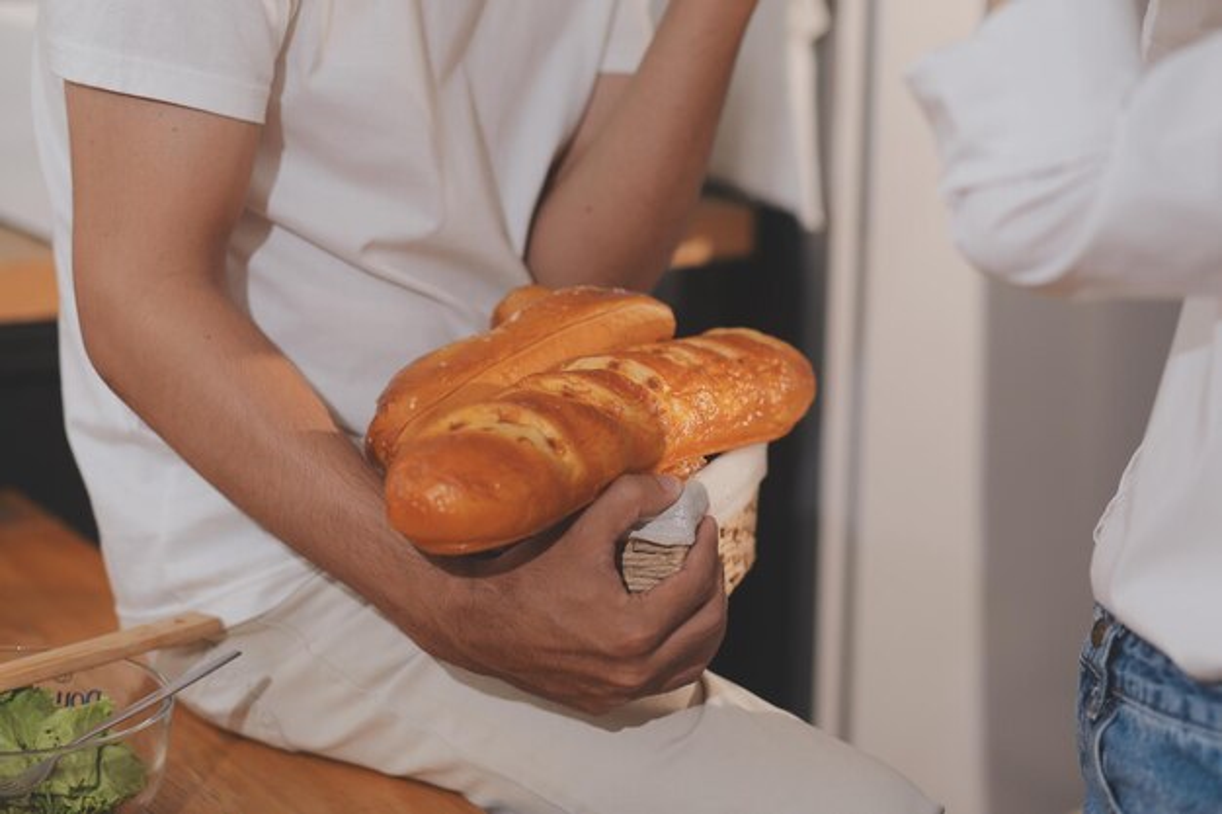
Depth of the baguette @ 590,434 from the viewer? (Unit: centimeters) 127.9 centimeters
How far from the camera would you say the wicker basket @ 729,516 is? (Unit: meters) 1.361 meters
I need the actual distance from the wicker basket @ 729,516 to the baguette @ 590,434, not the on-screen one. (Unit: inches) 4.6 inches
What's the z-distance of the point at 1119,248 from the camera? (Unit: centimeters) 106.0 centimeters
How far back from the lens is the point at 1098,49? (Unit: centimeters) 107.3 centimeters
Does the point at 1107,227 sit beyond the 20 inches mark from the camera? Yep
